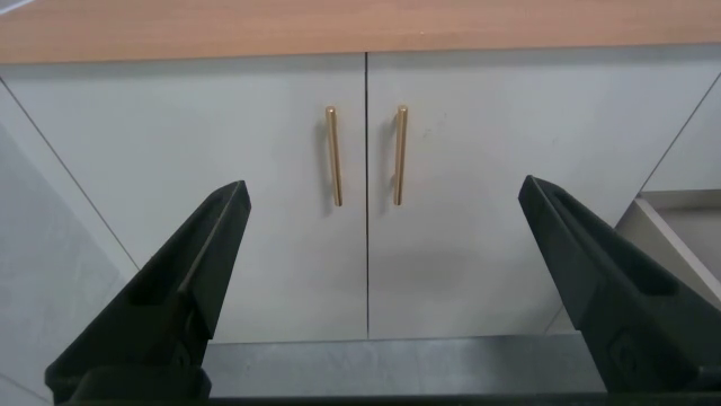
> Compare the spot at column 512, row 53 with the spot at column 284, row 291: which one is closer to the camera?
The nearer one is the spot at column 512, row 53.
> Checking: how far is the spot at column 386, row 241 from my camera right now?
52.3cm.
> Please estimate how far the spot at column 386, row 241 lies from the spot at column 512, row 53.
I'd say 28.4cm.
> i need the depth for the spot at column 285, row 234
That's 51.1cm.
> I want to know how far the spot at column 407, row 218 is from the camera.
It's about 49.0cm away.
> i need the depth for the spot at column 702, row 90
37.0cm from the camera.
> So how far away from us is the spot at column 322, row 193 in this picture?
45.9cm from the camera.
